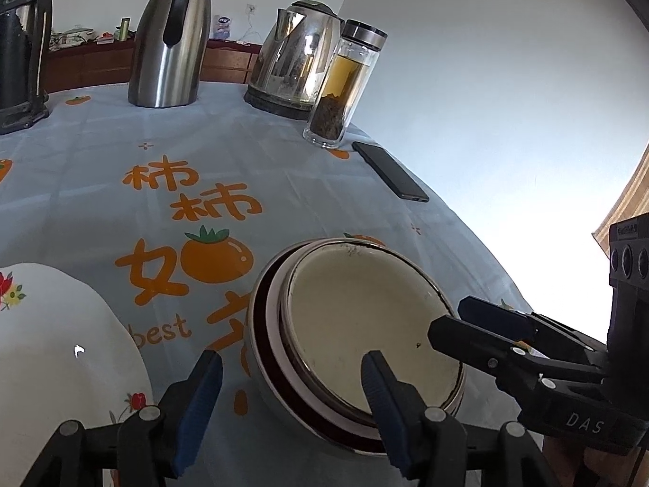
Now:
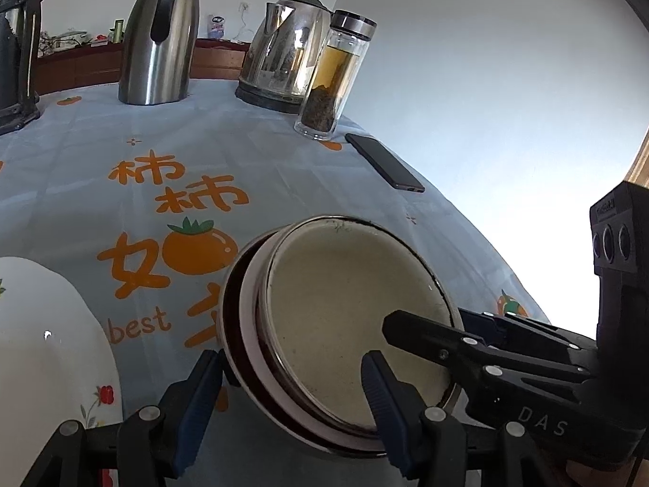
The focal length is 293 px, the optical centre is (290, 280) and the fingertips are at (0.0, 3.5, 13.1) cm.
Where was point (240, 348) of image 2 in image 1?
[270, 357]
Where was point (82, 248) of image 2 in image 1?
[99, 254]
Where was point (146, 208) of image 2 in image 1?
[161, 215]
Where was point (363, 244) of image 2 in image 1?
[374, 267]
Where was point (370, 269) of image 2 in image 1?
[382, 284]
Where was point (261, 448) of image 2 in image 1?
[279, 449]
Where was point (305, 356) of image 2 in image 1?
[324, 367]
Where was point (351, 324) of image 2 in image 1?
[364, 335]
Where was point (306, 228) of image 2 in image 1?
[321, 251]
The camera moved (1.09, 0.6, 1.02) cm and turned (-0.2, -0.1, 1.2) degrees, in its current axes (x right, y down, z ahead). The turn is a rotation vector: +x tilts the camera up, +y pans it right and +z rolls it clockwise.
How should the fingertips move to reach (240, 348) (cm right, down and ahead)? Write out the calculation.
In image 1: (270, 357)
Lens distortion: small
Without the rotation = (270, 357) rotated by (0.2, 0.1, -1.2) degrees = (272, 356)
Parallax in x = 272 − 240 = 32 px
Pixels from centre = 272 − 290 = -18 px
Depth = (focal length × move right − pixels from centre × move ahead) / parallax = (293 × 1.09 − (-18) × 1.02) / 32 = (319.37 − (-18.36)) / 32 = 337.73 / 32 = 10.6 cm
Right of the camera = (x − centre x) × depth / focal length = (240 − 290) × 10.6 / 293 = -1.8 cm
Down from the camera = (y − centre y) × depth / focal length = (348 − 280) × 10.6 / 293 = 2.5 cm
From the fingertips = (right, down, depth) − fingertips = (-1.8, 2.5, 10.6) − (0.0, 3.5, 13.1) = (-1.8, -1.0, -2.5) cm
If I closed now, would that point be between the fingertips? maybe
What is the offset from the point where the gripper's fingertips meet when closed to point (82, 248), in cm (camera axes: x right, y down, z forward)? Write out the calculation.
In image 1: (99, 254)
Lens distortion: too large to triangulate
Estimated depth ≈ 17.7 cm
Right of the camera ≈ -15.5 cm
Down from the camera ≈ -2.4 cm
From the fingertips = (right, down, depth) − fingertips = (-15.5, -2.4, 17.7) − (0.0, 3.5, 13.1) = (-15.5, -5.9, 4.6) cm
If I closed now, would that point be between the fingertips? no
